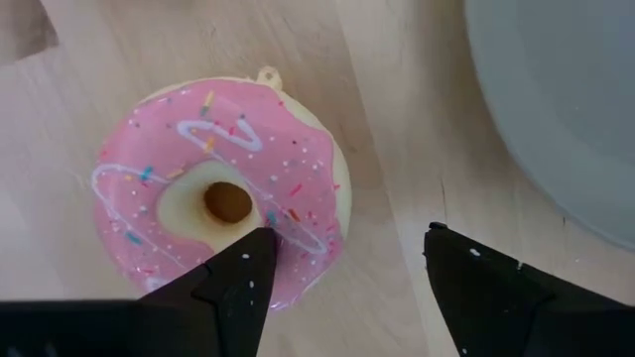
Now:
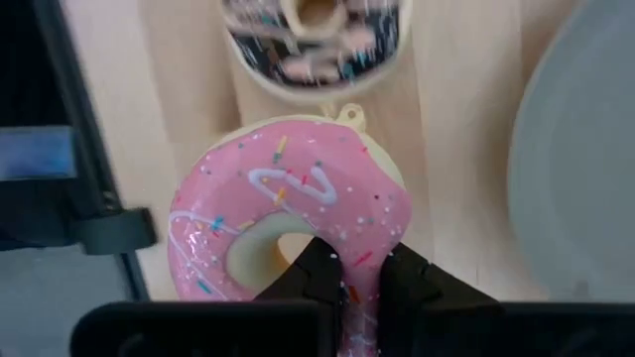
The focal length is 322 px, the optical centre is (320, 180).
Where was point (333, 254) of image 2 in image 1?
on the gripper
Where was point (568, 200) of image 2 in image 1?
[535, 65]
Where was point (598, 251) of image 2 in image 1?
[582, 130]
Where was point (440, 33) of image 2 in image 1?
out of view
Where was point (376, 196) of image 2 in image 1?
moved
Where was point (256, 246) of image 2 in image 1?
moved
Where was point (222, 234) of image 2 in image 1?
moved
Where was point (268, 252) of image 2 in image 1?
moved
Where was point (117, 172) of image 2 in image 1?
out of view
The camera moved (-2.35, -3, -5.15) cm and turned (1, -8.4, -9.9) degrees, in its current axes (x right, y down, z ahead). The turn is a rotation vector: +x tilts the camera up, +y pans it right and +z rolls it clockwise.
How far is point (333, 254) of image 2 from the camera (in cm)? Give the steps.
Match in image 1: it moves with the camera, so can't triangulate
Depth by eye ≈ 7.8 cm
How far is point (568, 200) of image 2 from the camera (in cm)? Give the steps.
Match in image 1: (535, 65)
Lens distortion: small
Corrected for the turn = (535, 65) rotated by (-1, 8.4, 9.9) degrees = (629, 105)
Disparity in y = 105 − 200 = -95 px
Pixels from centre = 105 − 180 = -75 px
Depth = (focal length × move down − pixels from centre × move ahead) ÷ disparity = (322 × (-3) − (-75) × (-5.15)) ÷ (-95) = (-966 − 386.25) ÷ (-95) = -1352.25 ÷ (-95) = 14.2 cm
